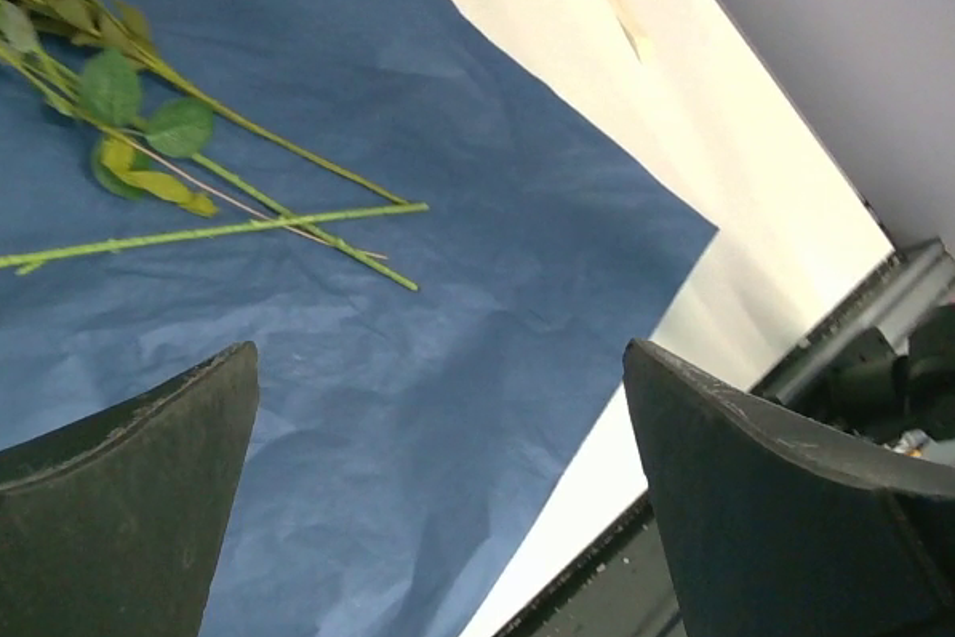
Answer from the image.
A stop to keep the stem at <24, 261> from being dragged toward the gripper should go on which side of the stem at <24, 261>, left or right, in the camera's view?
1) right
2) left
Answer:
1
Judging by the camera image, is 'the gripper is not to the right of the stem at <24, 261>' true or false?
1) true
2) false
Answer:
2
